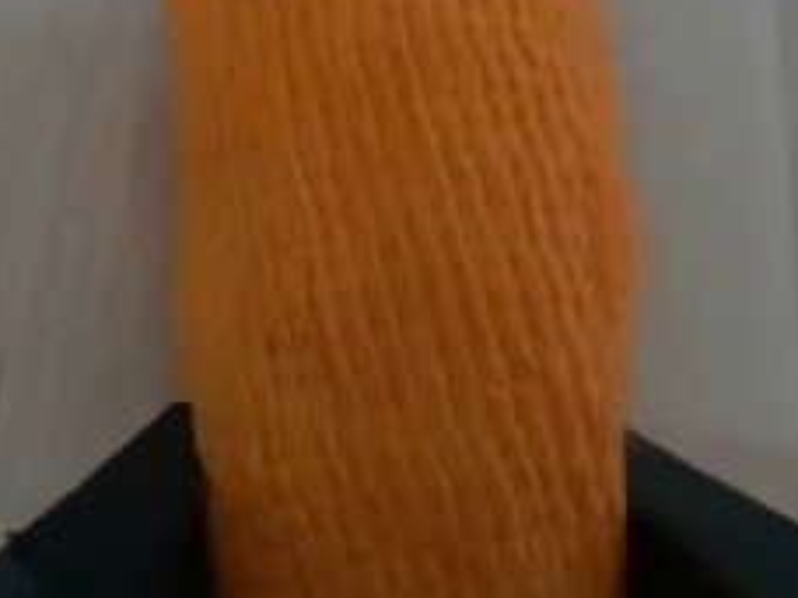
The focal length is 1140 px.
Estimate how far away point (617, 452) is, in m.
0.085
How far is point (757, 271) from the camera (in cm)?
14.0
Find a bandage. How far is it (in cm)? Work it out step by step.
Position in the image: (404, 250)
Edge pixels: (178, 214), (632, 193)
Span in the image = sqrt((632 - 178)**2 + (214 - 193)**2) = 454 px
Actual span ~ 3.7 cm
Distance = focal length * actual span / span in the image = 1140 * 3.7 / 454 = 9.3 cm
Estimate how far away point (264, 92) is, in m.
0.091
